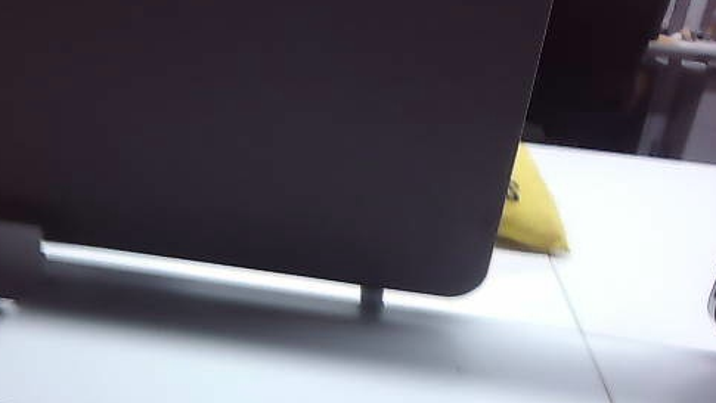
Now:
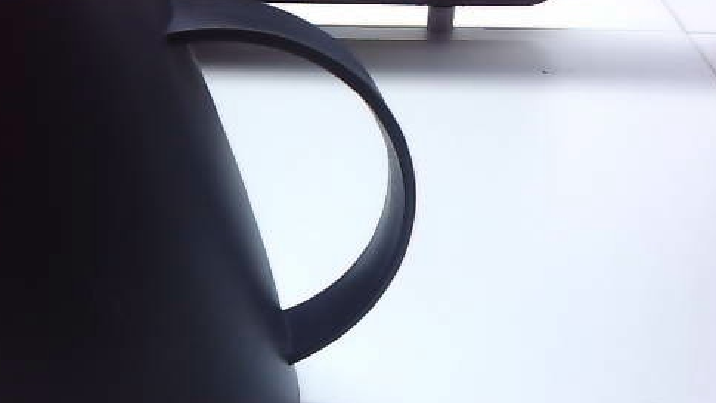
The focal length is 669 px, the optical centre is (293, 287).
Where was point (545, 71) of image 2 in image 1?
[460, 369]
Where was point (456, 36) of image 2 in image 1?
[385, 315]
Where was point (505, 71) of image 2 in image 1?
[425, 366]
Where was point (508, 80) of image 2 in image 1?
[427, 377]
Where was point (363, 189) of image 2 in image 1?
out of view
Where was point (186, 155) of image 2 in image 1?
out of view
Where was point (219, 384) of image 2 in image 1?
out of view
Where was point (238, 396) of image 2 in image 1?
out of view
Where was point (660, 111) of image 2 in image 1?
out of view
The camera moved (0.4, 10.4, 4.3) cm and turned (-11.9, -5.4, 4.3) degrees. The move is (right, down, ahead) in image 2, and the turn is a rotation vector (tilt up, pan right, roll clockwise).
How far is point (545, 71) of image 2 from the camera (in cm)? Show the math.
In image 1: (460, 369)
Lens distortion: small
Without the rotation = (460, 369) rotated by (11.9, 5.4, -4.3) degrees = (529, 214)
Shift in y = 214 - 71 = 143 px
Pixels from centre = 214 - 287 = -73 px
Depth = (focal length · move down - pixels from centre · move ahead) / shift = (669 · 10.4 - (-73) · 4.3) / 143 = (6957.6 - (-313.9)) / 143 = 7271.5 / 143 = 50.8 cm
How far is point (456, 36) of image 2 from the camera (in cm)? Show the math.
In image 1: (385, 315)
Lens distortion: small
Without the rotation = (385, 315) rotated by (11.9, 5.4, -4.3) degrees = (449, 165)
Shift in y = 165 - 36 = 129 px
Pixels from centre = 165 - 287 = -122 px
Depth = (focal length · move down - pixels from centre · move ahead) / shift = (669 · 10.4 - (-122) · 4.3) / 129 = (6957.6 - (-524.6)) / 129 = 7482.2 / 129 = 58.0 cm
